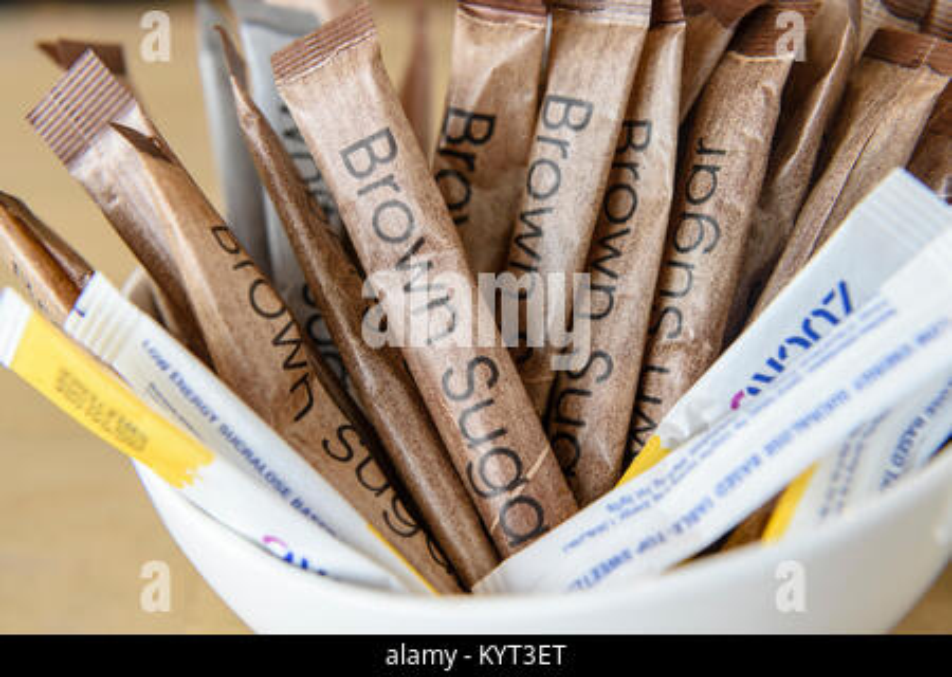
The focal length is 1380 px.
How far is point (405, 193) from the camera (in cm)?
23.2
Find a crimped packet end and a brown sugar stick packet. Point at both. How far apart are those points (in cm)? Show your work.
Crimped packet end: pixel (79, 106), depth ≈ 23.8 cm
Brown sugar stick packet: pixel (364, 358), depth ≈ 24.0 cm
Gap in the image plane ≈ 6.5 cm
Depth gap = 24.0 - 23.8 = 0.2 cm
Total distance = sqrt(gap in the image plane^2 + depth gap^2) = sqrt(6.5^2 + 0.2^2) = 6.5 cm
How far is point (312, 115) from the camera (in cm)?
23.4
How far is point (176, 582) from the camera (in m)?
0.275
